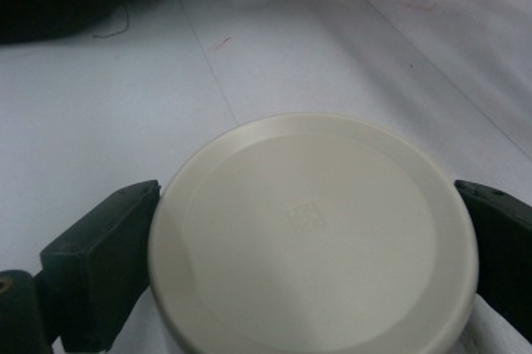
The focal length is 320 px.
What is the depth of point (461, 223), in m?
0.075
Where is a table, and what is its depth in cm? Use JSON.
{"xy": [73, 120], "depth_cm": 13.8}
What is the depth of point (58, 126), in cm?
13.7
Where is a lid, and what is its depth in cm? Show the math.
Position in the image: (309, 244)
Opposite edges: (149, 233), (473, 233)
Size in pixels = 473 - 149 = 324 px
Physical size: about 7.6 cm
Distance from the camera = focal length * physical size / size in pixels = 320 * 7.6 / 324 = 7.5 cm
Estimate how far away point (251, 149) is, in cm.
9.0
